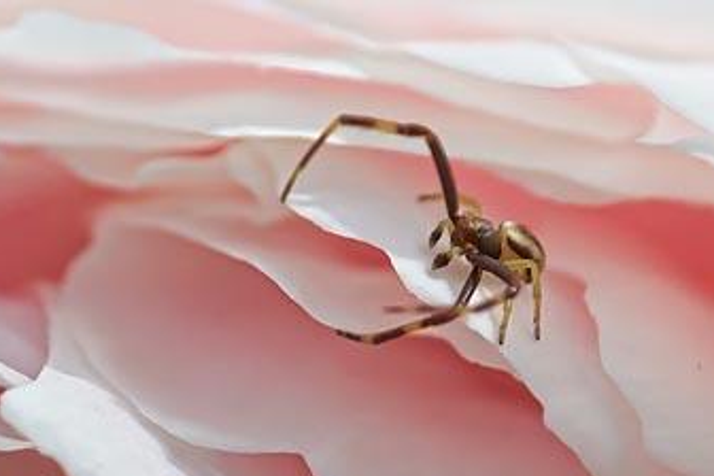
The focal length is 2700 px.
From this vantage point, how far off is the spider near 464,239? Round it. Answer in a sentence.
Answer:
The spider near 464,239 appears at a camera distance of 11cm.
